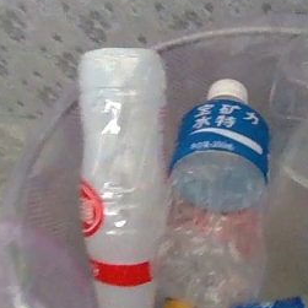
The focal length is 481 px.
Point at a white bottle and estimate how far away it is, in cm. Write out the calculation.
Position in the image: (119, 173)
Endpoints: (81, 198), (167, 196)
Size in the image = sqrt((167 - 81)^2 + (198 - 196)^2) = 86 px
True size ≈ 5.3 cm
Distance from the camera = focal length * true size / size in the image = 481 * 5.3 / 86 = 29.6 cm
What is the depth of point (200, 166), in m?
0.28
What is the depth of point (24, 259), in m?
0.25
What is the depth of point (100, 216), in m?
0.29
